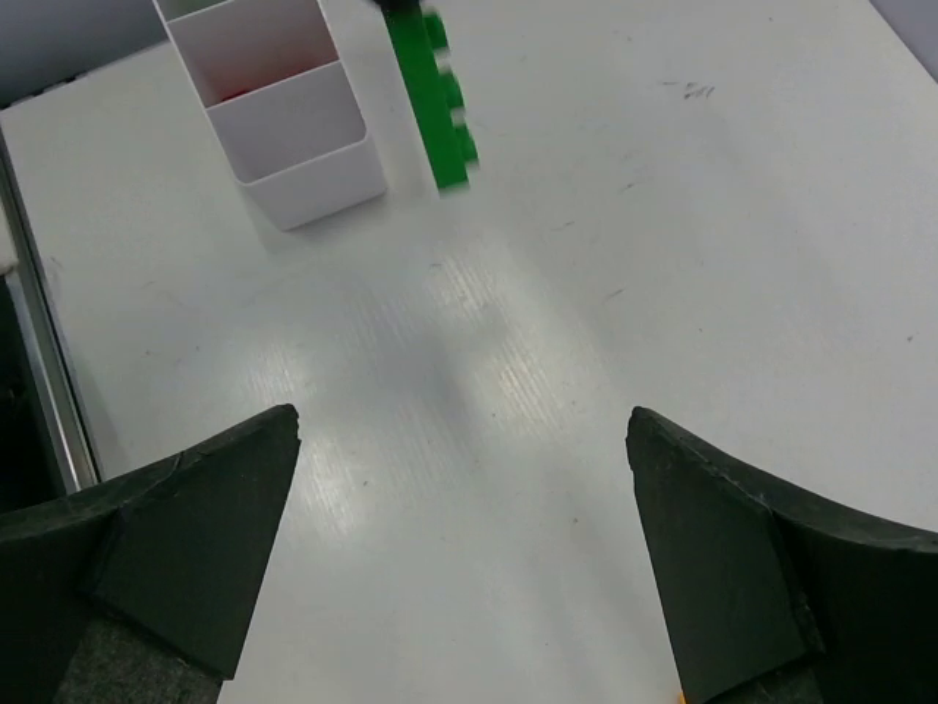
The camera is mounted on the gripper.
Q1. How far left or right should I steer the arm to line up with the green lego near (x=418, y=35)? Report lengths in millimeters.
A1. 11 mm to the left

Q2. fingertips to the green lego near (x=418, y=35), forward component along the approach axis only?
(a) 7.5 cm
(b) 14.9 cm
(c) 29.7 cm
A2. a

